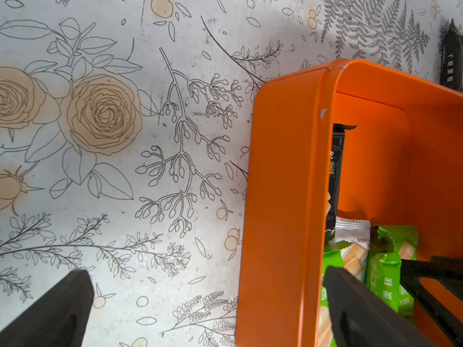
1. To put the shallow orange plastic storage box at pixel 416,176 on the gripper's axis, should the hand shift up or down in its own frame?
down
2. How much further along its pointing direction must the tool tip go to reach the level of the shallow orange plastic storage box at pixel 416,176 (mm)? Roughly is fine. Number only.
137
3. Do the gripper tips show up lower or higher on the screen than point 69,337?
higher
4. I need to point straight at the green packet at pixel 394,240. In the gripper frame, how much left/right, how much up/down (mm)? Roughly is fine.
right by 152, then down by 71
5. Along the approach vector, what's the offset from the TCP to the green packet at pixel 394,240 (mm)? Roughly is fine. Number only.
81
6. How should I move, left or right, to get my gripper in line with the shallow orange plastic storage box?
right
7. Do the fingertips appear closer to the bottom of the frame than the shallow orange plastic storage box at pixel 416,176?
yes
